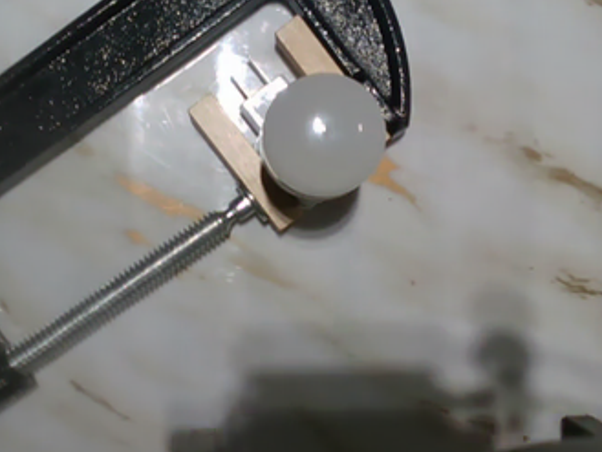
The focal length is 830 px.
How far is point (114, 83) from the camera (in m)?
0.41
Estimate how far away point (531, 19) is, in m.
0.42
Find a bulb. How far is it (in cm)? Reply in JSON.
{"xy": [322, 143], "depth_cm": 31.4}
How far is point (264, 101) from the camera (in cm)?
41.0
